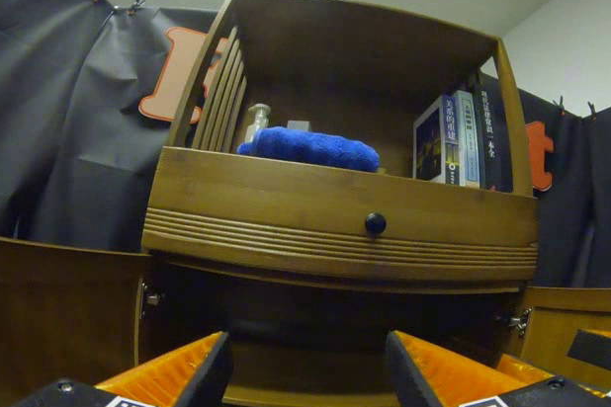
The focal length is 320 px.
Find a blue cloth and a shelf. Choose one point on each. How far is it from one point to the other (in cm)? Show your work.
Blue cloth: pixel (311, 149), depth ~ 41.3 cm
Shelf: pixel (311, 383), depth ~ 42.2 cm
Difference across the image ~ 41.8 cm
Depth difference = 42.2 - 41.3 = 0.9 cm
Distance = sqrt(difference across the image**2 + depth difference**2) = sqrt(41.8**2 + 0.9**2) = 41.8 cm
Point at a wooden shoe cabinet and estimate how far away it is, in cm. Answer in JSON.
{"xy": [340, 219], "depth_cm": 35.2}
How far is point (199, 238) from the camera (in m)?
0.335
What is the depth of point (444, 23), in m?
0.527
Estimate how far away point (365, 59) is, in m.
0.697
